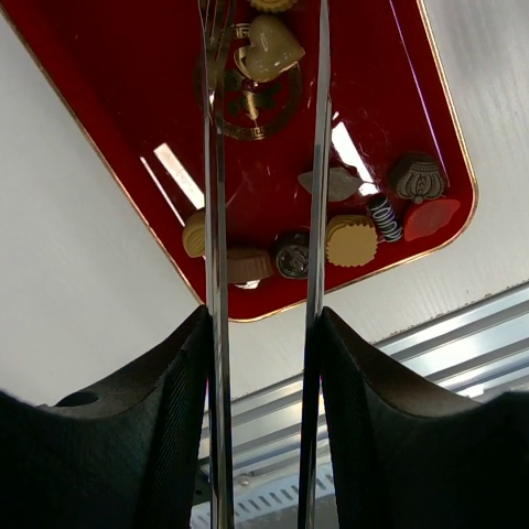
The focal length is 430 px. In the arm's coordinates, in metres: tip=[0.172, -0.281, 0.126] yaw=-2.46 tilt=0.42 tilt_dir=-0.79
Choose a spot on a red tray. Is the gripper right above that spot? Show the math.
Red tray: at (121, 65)
Going straight down, the gripper lands at: (273, 212)
Offset right in the image ≈ -0.078 m
Offset up in the image ≈ 0.077 m
Image right, in the arm's axes = (cos(yaw), sin(yaw)) = (cos(-2.46), sin(-2.46)) = (-0.777, -0.630)
Image up, in the arm's axes = (-sin(yaw), cos(yaw)) = (0.630, -0.777)
Move = offset right · image right + offset up · image up = -0.078 · (-0.777, -0.630) + 0.077 · (0.630, -0.777) = (0.109, -0.011) m
New position = tip + move = (0.172, -0.281) + (0.109, -0.011) = (0.281, -0.292) m
Length of the move = √(0.109² + (-0.011)²) = 0.110 m
Lined up (within 0.02 m)? 0.110 ≥ 0.02, so no
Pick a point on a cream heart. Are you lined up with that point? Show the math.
Cream heart: at (273, 52)
Going straight down, the gripper lands at: (273, 212)
Offset right in the image ≈ 0.000 m
Offset up in the image ≈ 0.084 m
Image right, in the arm's axes = (cos(yaw), sin(yaw)) = (cos(-2.46), sin(-2.46)) = (-0.777, -0.630)
Image up, in the arm's axes = (-sin(yaw), cos(yaw)) = (0.630, -0.777)
Move = offset right · image right + offset up · image up = 0.000 · (-0.777, -0.630) + 0.084 · (0.630, -0.777) = (0.053, -0.065) m
New position = tip + move = (0.172, -0.281) + (0.053, -0.065) = (0.225, -0.346) m
Length of the move = √(0.053² + (-0.065)²) = 0.084 m
Lined up (within 0.02 m)? 0.084 ≥ 0.02, so no
